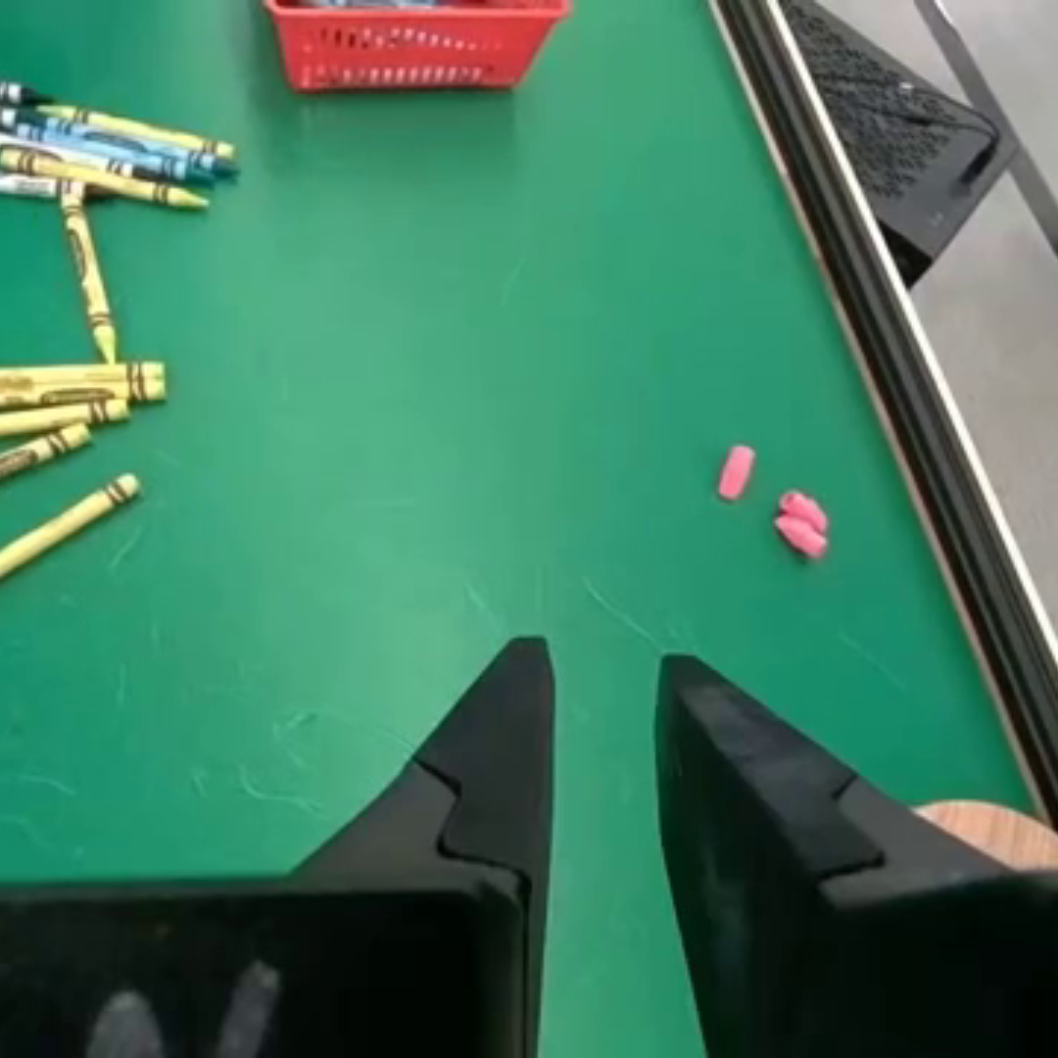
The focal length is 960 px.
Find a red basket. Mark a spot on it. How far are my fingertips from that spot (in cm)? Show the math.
Where the fingertips would meet: pixel (617, 676), depth ≈ 10.9 cm
Red basket: pixel (465, 45), depth ≈ 49.3 cm
Ahead = object depth - fingertip depth = 49.3 - 10.9 = 38.4 cm
Right of the fingertips ≈ -4.1 cm
Down from the fingertips ≈ -26.1 cm
Distance = sqrt(ahead^2 + right^2 + down^2) = sqrt(38.4^2 + (-4.1)^2 + (-26.1)^2) = 46.6 cm
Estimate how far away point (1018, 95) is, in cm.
212.5
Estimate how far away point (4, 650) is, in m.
0.350
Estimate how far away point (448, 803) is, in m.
0.069
